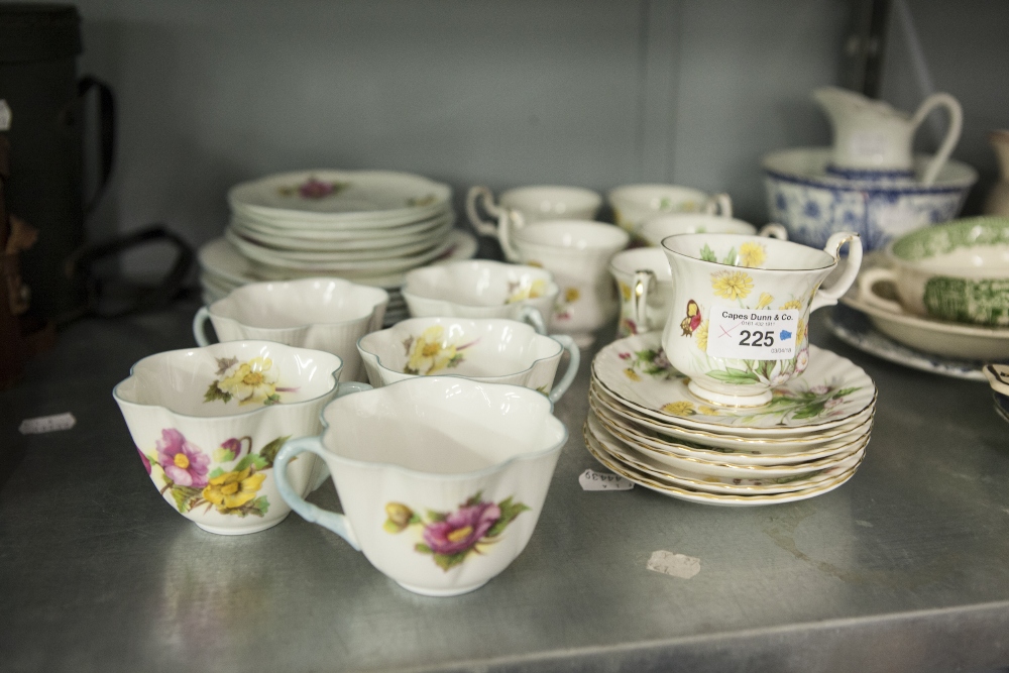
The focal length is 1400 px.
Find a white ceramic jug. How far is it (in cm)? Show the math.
Location: (882, 134)
Edges: (833, 129), (956, 143)
Apparent size = √((956 − 833)² + (143 − 129)²) = 124 px
True size ≈ 8.1 cm
Distance from the camera = focal length × true size ÷ apparent size = 1400 × 8.1 ÷ 124 = 91.5 cm
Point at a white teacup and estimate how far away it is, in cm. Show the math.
Location: (434, 477)
Edges: (281, 487), (553, 469)
Apparent size = √((553 − 281)² + (487 − 469)²) = 273 px
True size ≈ 11.4 cm
Distance from the camera = focal length × true size ÷ apparent size = 1400 × 11.4 ÷ 273 = 58.5 cm
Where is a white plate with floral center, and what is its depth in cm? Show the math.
Location: (772, 419)
Edges: (594, 376), (871, 405)
Apparent size = √((871 − 594)² + (405 − 376)²) = 279 px
True size ≈ 13.9 cm
Distance from the camera = focal length × true size ÷ apparent size = 1400 × 13.9 ÷ 279 = 69.7 cm
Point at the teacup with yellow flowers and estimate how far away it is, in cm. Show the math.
Location: (225, 426)
Edges: (146, 470), (342, 363)
Apparent size = √((342 − 146)² + (470 − 363)²) = 223 px
True size ≈ 9.9 cm
Distance from the camera = focal length × true size ÷ apparent size = 1400 × 9.9 ÷ 223 = 62.2 cm
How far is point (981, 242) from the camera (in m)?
0.847
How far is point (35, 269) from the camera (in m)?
0.853
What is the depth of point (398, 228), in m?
0.847
